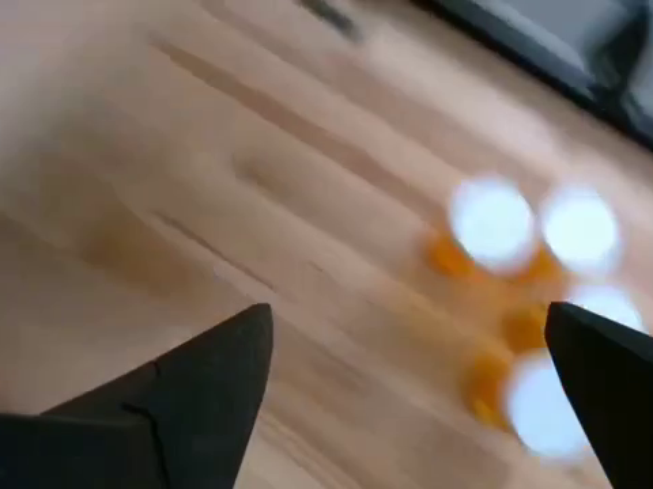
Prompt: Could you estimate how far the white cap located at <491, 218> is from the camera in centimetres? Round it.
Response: Roughly 22 cm.

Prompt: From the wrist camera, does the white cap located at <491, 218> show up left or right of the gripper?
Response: Pretty sure it's right.

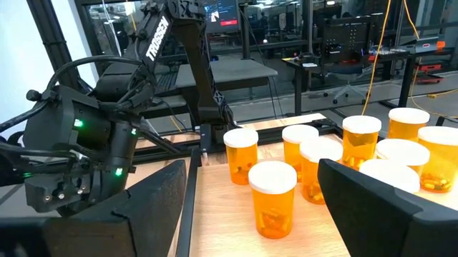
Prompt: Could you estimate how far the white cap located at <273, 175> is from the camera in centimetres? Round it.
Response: Roughly 22 cm.

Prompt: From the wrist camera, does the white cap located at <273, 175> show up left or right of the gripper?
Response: Pretty sure it's right.

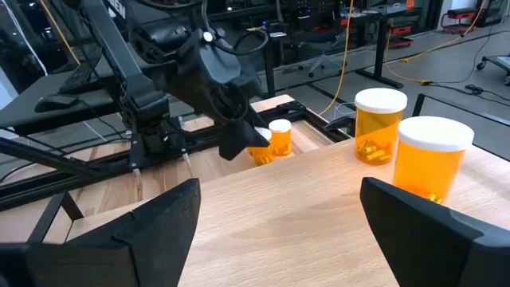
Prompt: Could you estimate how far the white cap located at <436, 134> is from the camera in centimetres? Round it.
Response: Roughly 18 cm.

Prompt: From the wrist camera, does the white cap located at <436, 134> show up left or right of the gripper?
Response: Pretty sure it's right.

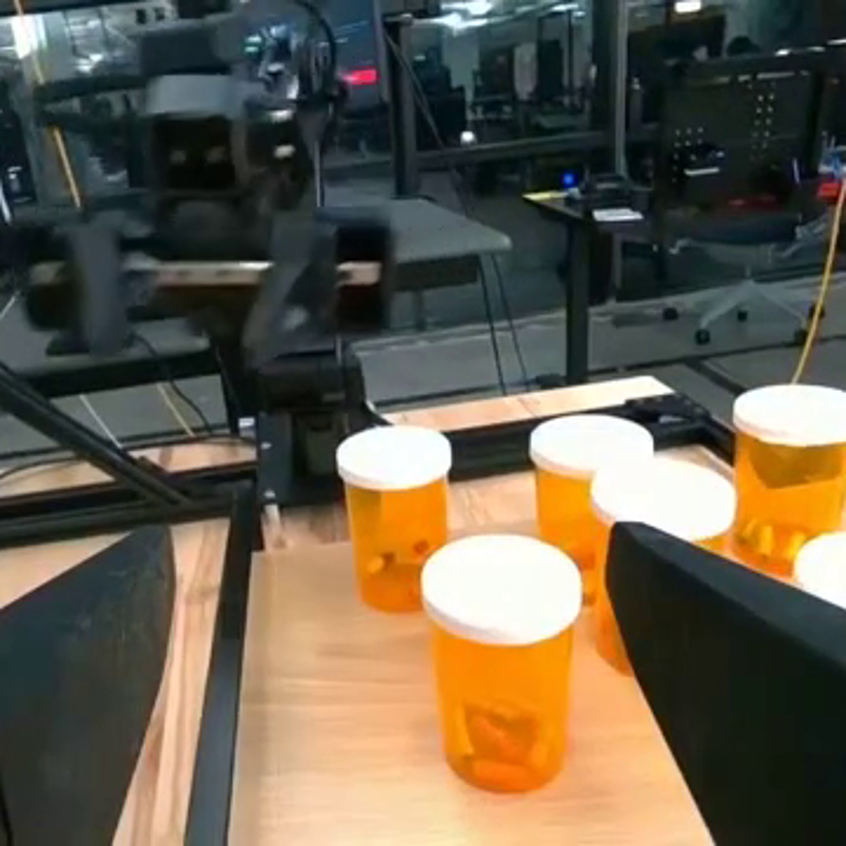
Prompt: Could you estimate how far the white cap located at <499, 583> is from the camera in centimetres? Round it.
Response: Roughly 22 cm.

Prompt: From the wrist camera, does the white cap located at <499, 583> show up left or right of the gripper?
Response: Pretty sure it's right.

